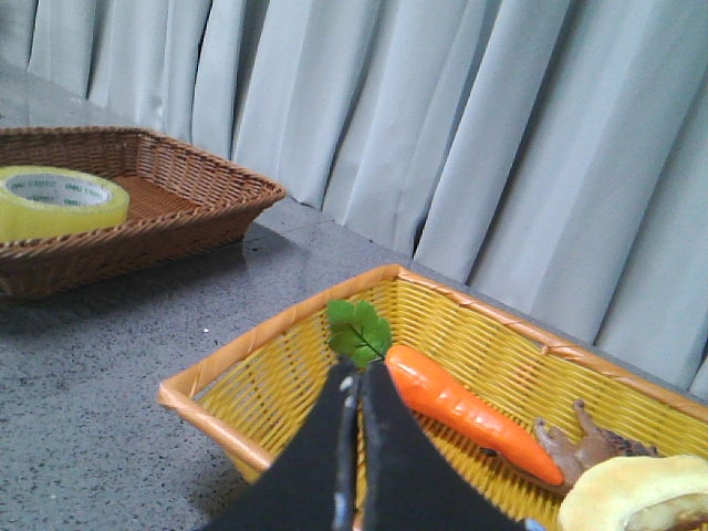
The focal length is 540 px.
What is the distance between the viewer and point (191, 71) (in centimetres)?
84.5

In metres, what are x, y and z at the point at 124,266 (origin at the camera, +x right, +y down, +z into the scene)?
(-0.197, 0.010, 0.460)

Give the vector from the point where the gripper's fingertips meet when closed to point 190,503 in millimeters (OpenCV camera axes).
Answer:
(-89, 100, 171)

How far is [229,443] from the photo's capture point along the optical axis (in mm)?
256

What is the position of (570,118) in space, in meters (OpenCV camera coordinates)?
(0.235, -0.150, 0.605)

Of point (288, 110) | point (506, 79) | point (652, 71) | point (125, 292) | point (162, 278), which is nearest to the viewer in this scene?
point (125, 292)

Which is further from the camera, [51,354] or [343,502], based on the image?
[51,354]

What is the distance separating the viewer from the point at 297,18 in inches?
28.67

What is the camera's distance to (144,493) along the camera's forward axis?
0.938ft

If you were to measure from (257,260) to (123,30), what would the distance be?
1.901ft

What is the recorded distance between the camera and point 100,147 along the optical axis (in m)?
0.631

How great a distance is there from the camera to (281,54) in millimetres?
754

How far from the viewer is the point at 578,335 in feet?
2.114

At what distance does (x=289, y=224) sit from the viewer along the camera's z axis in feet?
2.324

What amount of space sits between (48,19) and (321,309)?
93.9cm

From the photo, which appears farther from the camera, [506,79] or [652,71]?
[506,79]

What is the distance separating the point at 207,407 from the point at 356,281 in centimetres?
18.8

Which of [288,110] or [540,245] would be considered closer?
[540,245]

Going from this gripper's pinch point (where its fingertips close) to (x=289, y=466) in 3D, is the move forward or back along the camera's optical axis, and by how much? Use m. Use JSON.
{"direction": "back", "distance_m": 0.042}

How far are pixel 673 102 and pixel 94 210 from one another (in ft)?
1.815

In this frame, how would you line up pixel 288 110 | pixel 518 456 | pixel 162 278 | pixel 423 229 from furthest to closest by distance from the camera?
pixel 288 110, pixel 423 229, pixel 162 278, pixel 518 456

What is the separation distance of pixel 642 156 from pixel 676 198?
0.059 m

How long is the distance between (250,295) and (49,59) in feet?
2.683

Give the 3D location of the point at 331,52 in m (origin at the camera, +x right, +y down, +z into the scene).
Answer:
(-0.036, -0.269, 0.725)

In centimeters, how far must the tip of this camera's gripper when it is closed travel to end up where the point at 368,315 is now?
29.9

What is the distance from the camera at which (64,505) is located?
0.267 m

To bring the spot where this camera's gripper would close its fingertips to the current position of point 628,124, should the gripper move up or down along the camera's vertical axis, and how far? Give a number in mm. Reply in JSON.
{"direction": "up", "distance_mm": 166}
